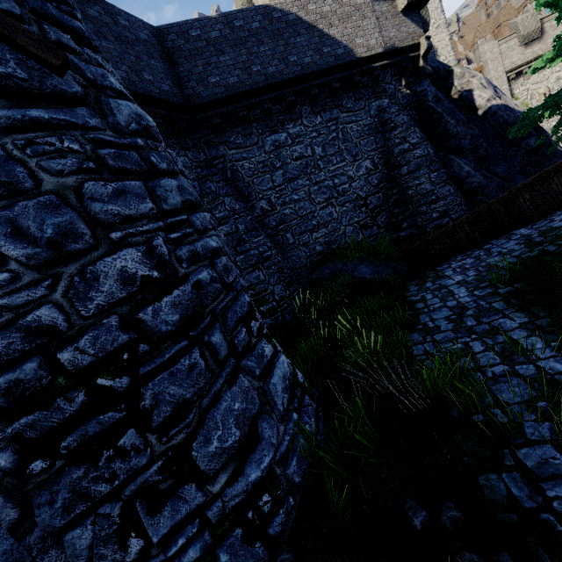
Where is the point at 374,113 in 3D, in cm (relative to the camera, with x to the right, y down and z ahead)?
(396, -708, 1190)

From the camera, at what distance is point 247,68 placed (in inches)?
389

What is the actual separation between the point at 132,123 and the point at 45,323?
101 inches

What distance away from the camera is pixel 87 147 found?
279cm

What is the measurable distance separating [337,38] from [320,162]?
4537 millimetres

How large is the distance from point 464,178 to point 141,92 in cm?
1194

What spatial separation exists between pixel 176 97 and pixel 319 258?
7444 mm

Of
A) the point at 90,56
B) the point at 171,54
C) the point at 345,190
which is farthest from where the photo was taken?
the point at 345,190

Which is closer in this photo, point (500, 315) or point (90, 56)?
point (90, 56)

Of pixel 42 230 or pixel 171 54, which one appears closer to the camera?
pixel 42 230

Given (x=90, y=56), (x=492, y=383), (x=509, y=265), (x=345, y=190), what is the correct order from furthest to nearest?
(x=345, y=190)
(x=509, y=265)
(x=492, y=383)
(x=90, y=56)

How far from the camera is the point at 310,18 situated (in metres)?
10.4

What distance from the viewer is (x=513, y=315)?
5.09 metres

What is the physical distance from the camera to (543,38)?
896 inches

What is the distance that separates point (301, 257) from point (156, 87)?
728cm

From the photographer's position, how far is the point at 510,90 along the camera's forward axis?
2441cm

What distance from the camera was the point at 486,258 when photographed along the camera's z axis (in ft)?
26.0

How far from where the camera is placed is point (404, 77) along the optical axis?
39.5 feet

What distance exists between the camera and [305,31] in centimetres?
1036

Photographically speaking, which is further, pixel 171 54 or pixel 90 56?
pixel 171 54

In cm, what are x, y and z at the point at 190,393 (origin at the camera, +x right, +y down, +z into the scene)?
(-91, 114, 285)

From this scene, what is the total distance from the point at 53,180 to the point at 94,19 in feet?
26.1

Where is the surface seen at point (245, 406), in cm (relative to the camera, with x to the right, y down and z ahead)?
(-44, 154, 346)
